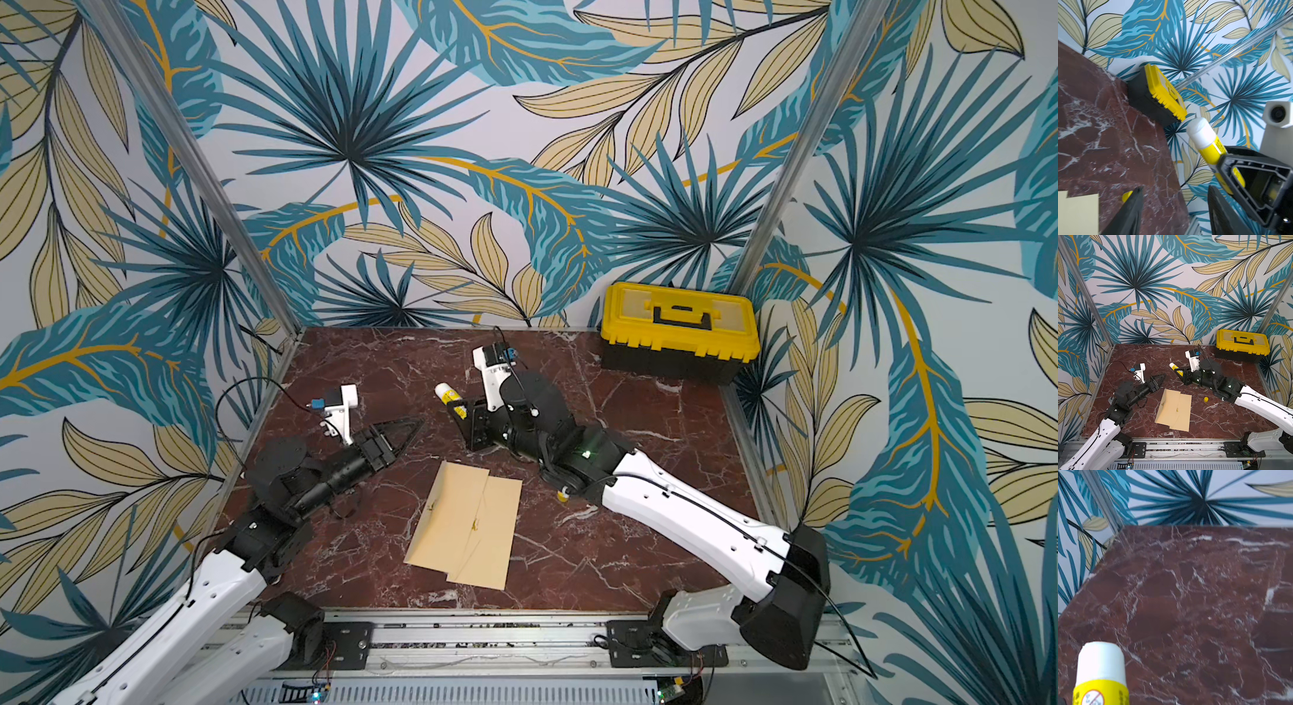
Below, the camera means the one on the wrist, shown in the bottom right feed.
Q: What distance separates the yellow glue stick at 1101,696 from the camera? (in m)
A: 0.086 m.
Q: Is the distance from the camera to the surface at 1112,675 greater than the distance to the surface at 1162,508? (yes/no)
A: No.
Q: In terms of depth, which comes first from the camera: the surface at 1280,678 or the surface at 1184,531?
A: The surface at 1280,678.
